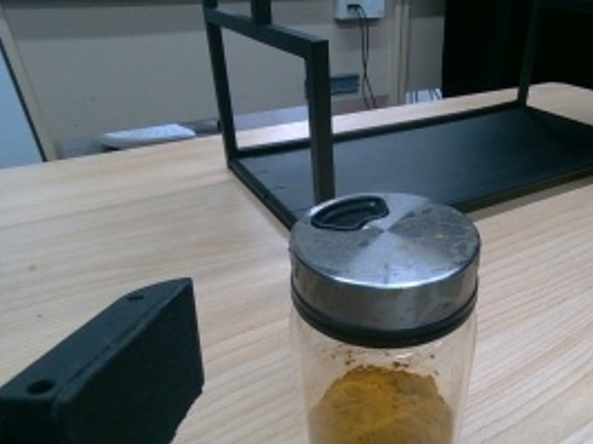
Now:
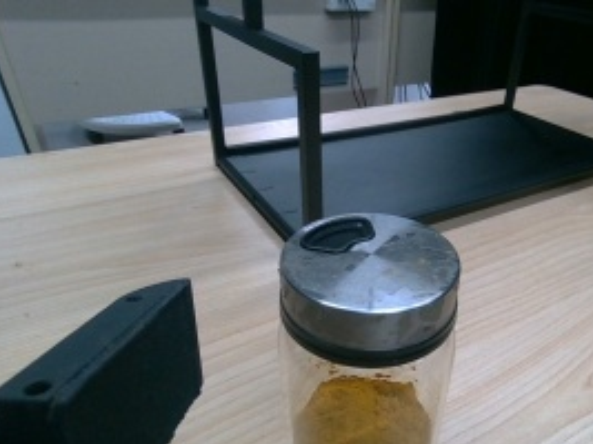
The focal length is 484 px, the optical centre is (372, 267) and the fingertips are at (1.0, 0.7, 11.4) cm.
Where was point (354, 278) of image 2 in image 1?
[368, 254]
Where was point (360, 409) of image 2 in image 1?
[378, 402]
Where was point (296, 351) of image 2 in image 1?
[310, 343]
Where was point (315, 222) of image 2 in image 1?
[326, 202]
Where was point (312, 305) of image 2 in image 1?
[324, 281]
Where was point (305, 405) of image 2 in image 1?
[320, 398]
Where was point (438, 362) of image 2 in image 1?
[459, 347]
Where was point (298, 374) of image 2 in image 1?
[312, 366]
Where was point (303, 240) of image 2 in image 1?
[314, 219]
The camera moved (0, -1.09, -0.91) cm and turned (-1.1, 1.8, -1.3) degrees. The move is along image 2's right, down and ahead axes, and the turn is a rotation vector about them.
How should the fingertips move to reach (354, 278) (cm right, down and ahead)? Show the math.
In image 1: (368, 254)
Lens distortion: small
With the camera's turn undone = (368, 254) rotated by (1.1, -1.8, 1.3) degrees = (353, 244)
Parallax in y = 244 − 278 = -34 px
Pixels from centre = 244 − 267 = -23 px
Depth = (focal length × move down − pixels from centre × move ahead) / parallax = (484 × (-1.09) − (-23) × (-0.91)) / (-34) = (-527.56 − 20.93) / (-34) = -548.49 / (-34) = 16.1 cm
Right of the camera = (x − centre x) × depth / focal length = (354 − 372) × 16.1 / 484 = -0.6 cm
Down from the camera = (y − centre y) × depth / focal length = (278 − 267) × 16.1 / 484 = 0.4 cm
Offset = (right, down, depth) − fingertips = (-0.6, 0.4, 16.1) − (1.0, 0.7, 11.4) = (-1.6, -0.3, 4.7) cm
Between the fingers? no
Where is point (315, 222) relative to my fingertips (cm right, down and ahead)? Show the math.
In image 1: (326, 202)
Lens distortion: small
With the camera's turn undone = (326, 202) rotated by (1.1, -1.8, 1.3) degrees = (312, 191)
Parallax in y = 191 − 222 = -31 px
Pixels from centre = 191 − 267 = -76 px
Depth = (focal length × move down − pixels from centre × move ahead) / parallax = (484 × (-1.09) − (-76) × (-0.91)) / (-31) = (-527.56 − 69.16) / (-31) = -596.72 / (-31) = 19.2 cm
Right of the camera = (x − centre x) × depth / focal length = (315 − 372) × 19.2 / 484 = -2.3 cm
Down from the camera = (y − centre y) × depth / focal length = (222 − 267) × 19.2 / 484 = -1.8 cm
Offset = (right, down, depth) − fingertips = (-2.3, -1.8, 19.2) − (1.0, 0.7, 11.4) = (-3.3, -2.5, 7.8) cm
Between the fingers? no
